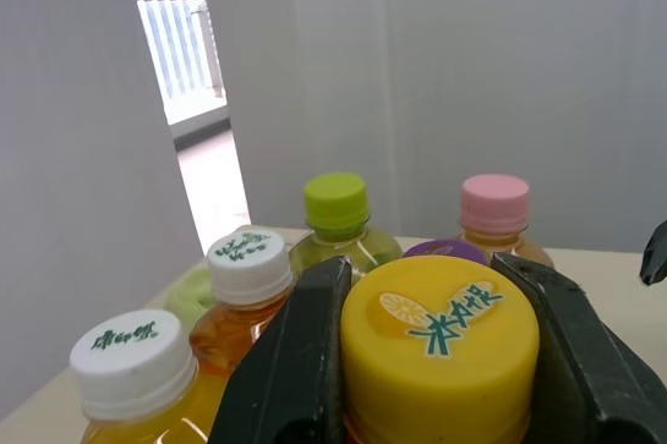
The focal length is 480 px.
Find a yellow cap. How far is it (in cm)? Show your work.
Location: (439, 333)
Endpoints: (343, 366), (534, 366)
Size in pixels = 534 - 343 = 191 px
True size ≈ 2.7 cm
Distance = focal length · true size / size in pixels = 480 · 2.7 / 191 = 6.8 cm
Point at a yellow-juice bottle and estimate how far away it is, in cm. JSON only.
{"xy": [148, 400], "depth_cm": 12.7}
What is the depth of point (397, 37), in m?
0.84
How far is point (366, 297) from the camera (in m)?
0.08
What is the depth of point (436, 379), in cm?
6.3
